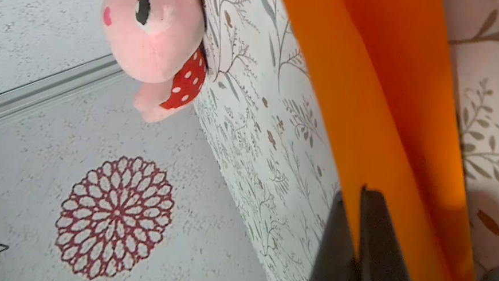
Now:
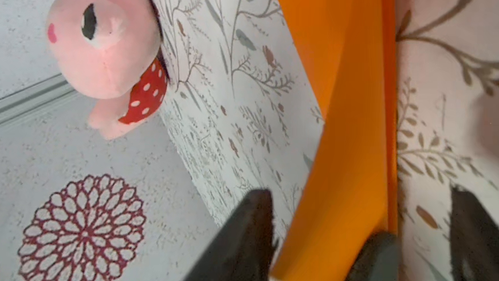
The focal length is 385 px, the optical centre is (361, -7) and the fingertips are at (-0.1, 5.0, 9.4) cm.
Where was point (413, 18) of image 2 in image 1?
[498, 18]
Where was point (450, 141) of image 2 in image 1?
out of view
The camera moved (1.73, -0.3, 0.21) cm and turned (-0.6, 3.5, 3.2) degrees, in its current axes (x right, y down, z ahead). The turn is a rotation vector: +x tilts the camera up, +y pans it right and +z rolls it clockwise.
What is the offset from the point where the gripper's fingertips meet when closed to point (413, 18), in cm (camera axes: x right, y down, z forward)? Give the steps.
Match in image 1: (498, 18)
Lens distortion: small
Corrected for the turn = (498, 18) rotated by (0.6, -3.5, -3.2) degrees = (473, 7)
Disparity in x = 473 − 413 = 60 px
Pixels from centre = 473 − 361 = 112 px
Depth = (focal length × move right − pixels from centre × move ahead) ÷ disparity = (385 × 1.73 − 112 × 0.21) ÷ 60 = (666.05 − 23.52) ÷ 60 = 642.53 ÷ 60 = 10.7 cm
Right of the camera = (x − centre x) × depth ÷ focal length = (413 − 361) × 10.7 ÷ 385 = 1.4 cm
Down from the camera = (y − centre y) × depth ÷ focal length = (18 − (-7)) × 10.7 ÷ 385 = 0.7 cm
From the fingertips = (right, down, depth) − fingertips = (1.4, 0.7, 10.7) − (-0.1, 5.0, 9.4) = (1.5, -4.3, 1.3) cm
Would the fingertips close on that exact spot? no
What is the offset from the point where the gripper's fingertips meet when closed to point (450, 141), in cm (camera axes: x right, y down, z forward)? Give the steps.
Match in image 1: out of view, so can't triangulate
Estimated depth ≈ 11.3 cm
Right of the camera ≈ 2.6 cm
Down from the camera ≈ 4.1 cm
From the fingertips = (right, down, depth) − fingertips = (2.6, 4.1, 11.3) − (-0.1, 5.0, 9.4) = (2.7, -0.9, 1.9) cm
Would the fingertips close on that exact spot? no
